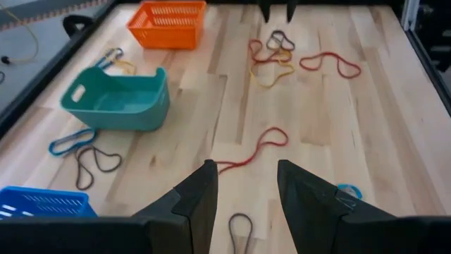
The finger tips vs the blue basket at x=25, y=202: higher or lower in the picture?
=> In the picture, the finger tips appear higher than the blue basket at x=25, y=202.
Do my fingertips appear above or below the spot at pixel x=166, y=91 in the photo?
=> The fingertips appear below the spot at pixel x=166, y=91 in the photo.
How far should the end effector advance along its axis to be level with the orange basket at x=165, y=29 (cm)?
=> 40.2 centimeters from the fingertips.
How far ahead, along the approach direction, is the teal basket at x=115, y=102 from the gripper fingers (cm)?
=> 30.5 centimeters more.
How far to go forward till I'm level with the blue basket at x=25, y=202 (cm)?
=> The blue basket at x=25, y=202 is 12.9 centimeters ahead.
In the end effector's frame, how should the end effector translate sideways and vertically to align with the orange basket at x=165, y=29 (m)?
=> It's 0.137 meters to the left and 0.088 meters up in the gripper's frame.
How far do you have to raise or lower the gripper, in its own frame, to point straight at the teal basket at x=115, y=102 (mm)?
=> The gripper's vertical error to the teal basket at x=115, y=102, expressed in its own frame, is 40 millimeters down.
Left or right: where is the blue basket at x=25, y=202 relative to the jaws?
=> Looks like left.
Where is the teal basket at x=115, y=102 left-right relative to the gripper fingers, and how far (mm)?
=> Just about 214 millimeters to the left.
